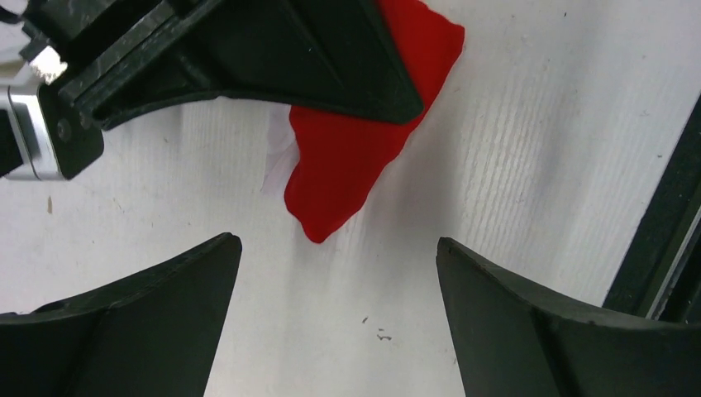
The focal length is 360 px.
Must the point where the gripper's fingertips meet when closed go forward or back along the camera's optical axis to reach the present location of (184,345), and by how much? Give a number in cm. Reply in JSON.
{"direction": "back", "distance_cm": 4.7}

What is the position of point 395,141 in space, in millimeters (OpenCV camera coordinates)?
(21, -27, 157)

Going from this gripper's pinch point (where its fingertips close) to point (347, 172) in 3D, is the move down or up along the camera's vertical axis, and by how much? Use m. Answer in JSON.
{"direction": "up", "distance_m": 0.030}

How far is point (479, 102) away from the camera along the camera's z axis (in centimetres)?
17.7

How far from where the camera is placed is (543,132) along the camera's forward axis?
0.574 ft

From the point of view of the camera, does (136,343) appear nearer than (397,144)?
Yes

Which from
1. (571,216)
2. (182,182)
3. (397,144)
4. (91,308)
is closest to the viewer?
(91,308)

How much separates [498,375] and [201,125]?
0.191 m

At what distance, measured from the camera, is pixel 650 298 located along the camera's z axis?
18.8 cm

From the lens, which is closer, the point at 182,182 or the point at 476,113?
the point at 476,113

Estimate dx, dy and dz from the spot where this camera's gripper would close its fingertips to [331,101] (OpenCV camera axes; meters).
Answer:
(-0.001, -0.057, -0.010)

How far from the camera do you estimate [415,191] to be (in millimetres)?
194

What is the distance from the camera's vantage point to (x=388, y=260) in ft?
0.678

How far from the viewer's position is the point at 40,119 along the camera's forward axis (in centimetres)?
13.5

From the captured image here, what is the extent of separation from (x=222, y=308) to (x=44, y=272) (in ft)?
0.700

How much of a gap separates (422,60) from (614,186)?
0.118m

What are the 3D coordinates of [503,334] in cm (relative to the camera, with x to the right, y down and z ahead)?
(3.7, 3.1, 8.4)

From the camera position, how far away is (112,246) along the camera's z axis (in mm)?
239

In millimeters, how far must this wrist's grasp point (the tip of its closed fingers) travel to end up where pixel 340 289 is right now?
76

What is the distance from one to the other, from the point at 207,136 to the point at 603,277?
0.232 meters

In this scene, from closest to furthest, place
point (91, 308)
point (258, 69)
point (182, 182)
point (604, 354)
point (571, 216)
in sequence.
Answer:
1. point (604, 354)
2. point (91, 308)
3. point (258, 69)
4. point (571, 216)
5. point (182, 182)

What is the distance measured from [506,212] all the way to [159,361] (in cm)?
16.7

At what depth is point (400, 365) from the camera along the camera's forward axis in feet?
0.731

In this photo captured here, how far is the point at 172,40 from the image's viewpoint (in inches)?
4.31

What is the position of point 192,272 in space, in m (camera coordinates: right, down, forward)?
(-0.046, 0.021, 0.106)

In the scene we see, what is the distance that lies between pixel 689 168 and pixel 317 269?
196 mm
